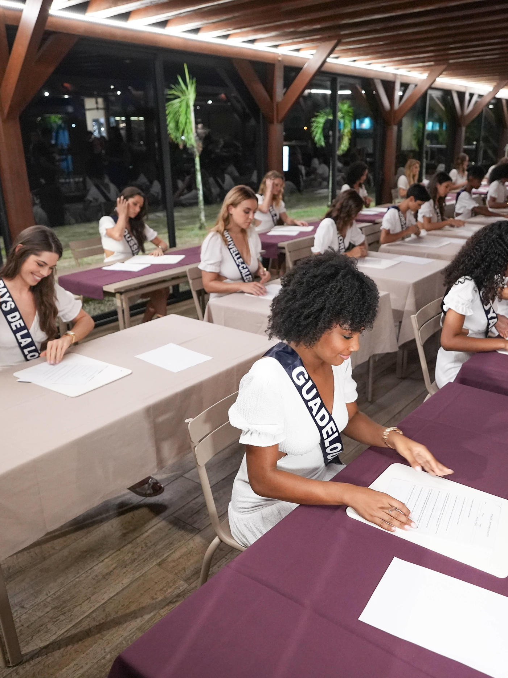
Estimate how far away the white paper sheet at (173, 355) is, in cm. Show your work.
Edges: (135, 356), (211, 358)
Physical size ≈ 33.7 cm
Size in pixels = sqrt((211 - 135)^2 + (358 - 356)^2) = 76 px
Focal length ≈ 540 px
Distance = focal length * physical size / size in pixels = 540 * 33.7 / 76 = 239.4 cm
